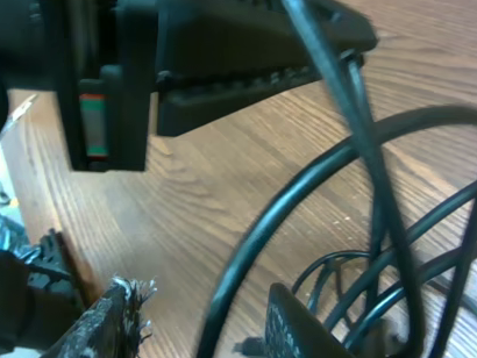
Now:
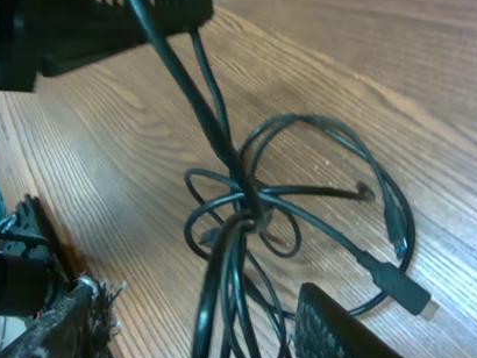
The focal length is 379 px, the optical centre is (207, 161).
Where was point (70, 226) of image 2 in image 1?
[92, 262]
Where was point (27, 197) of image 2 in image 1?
[51, 231]
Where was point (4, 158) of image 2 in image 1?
[29, 192]
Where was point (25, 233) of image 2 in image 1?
[47, 266]
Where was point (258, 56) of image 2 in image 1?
[283, 114]
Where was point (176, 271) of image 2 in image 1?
[196, 314]
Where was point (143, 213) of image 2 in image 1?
[166, 254]
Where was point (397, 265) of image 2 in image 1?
hidden
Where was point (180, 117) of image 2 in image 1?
[207, 166]
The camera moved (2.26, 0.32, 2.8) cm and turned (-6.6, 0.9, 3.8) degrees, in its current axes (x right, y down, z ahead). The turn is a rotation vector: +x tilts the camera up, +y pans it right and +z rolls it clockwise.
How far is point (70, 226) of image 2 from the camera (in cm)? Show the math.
Same point in image 1: (92, 262)
Lens distortion: small
Corrected for the turn = (92, 262) rotated by (6.6, -0.9, -3.8) degrees = (94, 224)
Parallax in x = 94 - 70 = 24 px
Pixels from centre = 94 - 207 = -113 px
Depth = (focal length * move right - pixels from centre * move ahead) / parallax = (379 * 2.26 - (-113) * 2.8) / 24 = (856.54 - (-316.4)) / 24 = 1172.94 / 24 = 48.9 cm
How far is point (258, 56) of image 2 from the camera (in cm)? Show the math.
Same point in image 1: (283, 114)
Lens distortion: small
Corrected for the turn = (283, 114) rotated by (6.6, -0.9, -3.8) degrees = (274, 64)
Parallax in x = 274 - 258 = 16 px
Pixels from centre = 274 - 207 = 67 px
Depth = (focal length * move right - pixels from centre * move ahead) / parallax = (379 * 2.26 - 67 * 2.8) / 16 = (856.54 - 187.6) / 16 = 668.94 / 16 = 41.8 cm
